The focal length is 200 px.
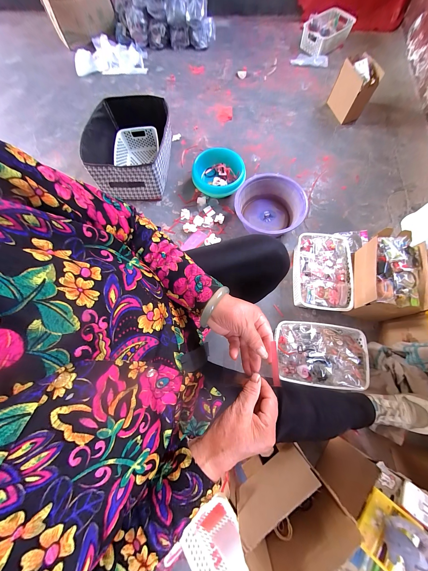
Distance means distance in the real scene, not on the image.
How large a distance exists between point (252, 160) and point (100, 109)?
0.800 meters

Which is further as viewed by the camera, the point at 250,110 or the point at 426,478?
the point at 250,110

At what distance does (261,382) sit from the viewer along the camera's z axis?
0.939 feet

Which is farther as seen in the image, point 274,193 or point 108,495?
point 274,193

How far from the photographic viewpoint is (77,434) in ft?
0.511

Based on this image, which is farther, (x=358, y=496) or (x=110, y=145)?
(x=110, y=145)

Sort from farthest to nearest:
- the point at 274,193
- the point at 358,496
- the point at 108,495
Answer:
the point at 274,193 → the point at 358,496 → the point at 108,495

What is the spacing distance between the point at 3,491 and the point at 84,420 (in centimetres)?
4.9

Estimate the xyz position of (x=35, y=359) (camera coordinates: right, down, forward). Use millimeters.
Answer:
(-130, 54, 146)

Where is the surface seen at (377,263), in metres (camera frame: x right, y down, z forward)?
(0.522, -0.070, 0.641)

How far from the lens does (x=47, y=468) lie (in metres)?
0.138

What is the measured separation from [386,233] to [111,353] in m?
0.840

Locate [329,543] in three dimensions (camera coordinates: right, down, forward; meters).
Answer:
(0.225, 0.505, 0.393)

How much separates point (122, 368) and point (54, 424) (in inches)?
2.34

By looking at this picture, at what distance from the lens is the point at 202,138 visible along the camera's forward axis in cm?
113.0

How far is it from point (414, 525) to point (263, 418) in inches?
19.46

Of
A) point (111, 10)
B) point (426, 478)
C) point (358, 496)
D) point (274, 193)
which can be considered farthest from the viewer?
point (111, 10)

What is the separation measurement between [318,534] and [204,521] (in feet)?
0.840

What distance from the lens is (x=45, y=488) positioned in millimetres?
137

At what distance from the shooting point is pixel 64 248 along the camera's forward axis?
188mm

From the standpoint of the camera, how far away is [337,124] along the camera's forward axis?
106.3cm

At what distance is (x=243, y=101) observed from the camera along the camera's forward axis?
1.163 meters

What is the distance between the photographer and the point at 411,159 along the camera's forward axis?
3.227 ft
